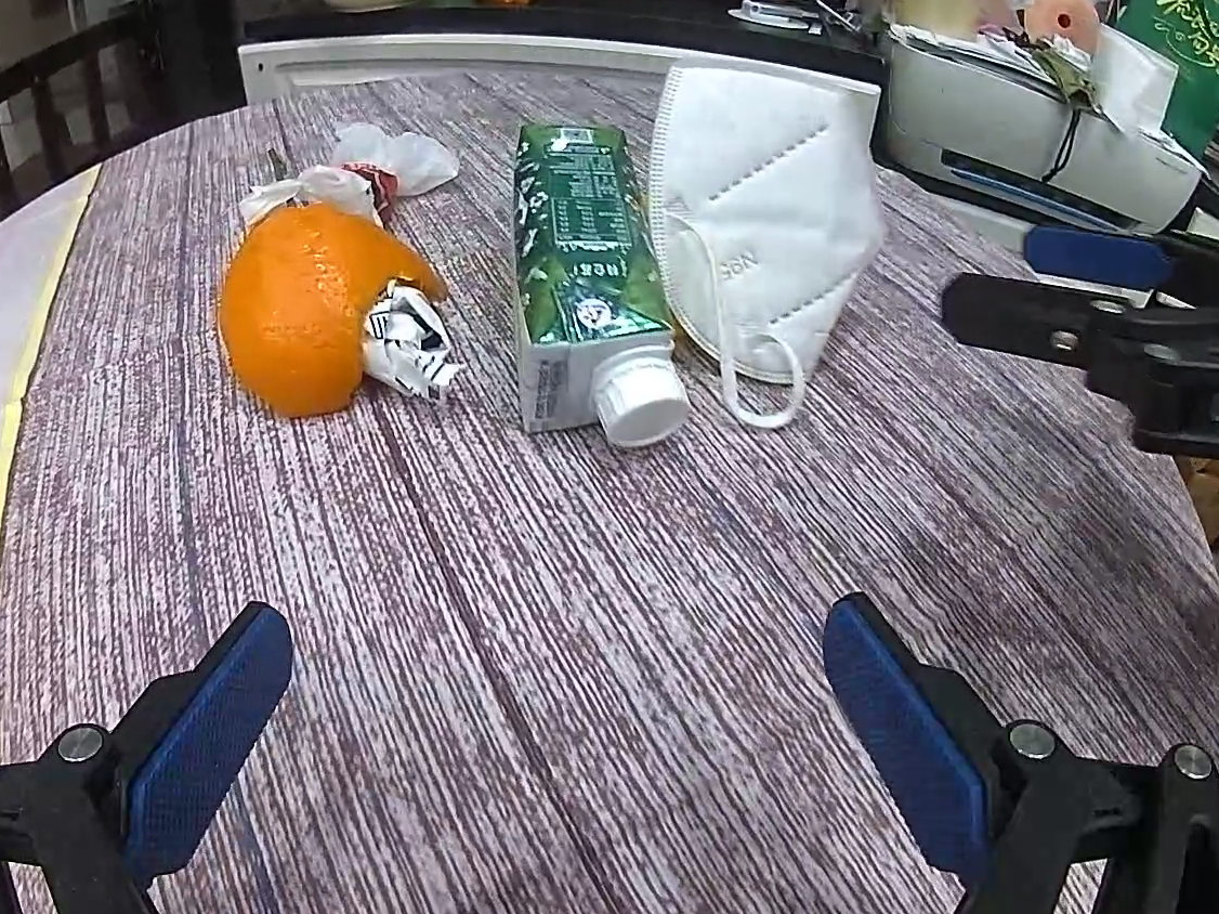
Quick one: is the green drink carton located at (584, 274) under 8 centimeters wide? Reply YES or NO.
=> YES.
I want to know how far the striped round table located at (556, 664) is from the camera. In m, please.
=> 0.165 meters.
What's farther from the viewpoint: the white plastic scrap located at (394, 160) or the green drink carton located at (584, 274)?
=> The white plastic scrap.
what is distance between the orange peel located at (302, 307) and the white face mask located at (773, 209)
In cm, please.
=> 16.9 centimeters.
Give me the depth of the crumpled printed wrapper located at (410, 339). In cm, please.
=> 22.9 centimeters.
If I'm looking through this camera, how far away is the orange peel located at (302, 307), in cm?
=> 21.4 centimeters.
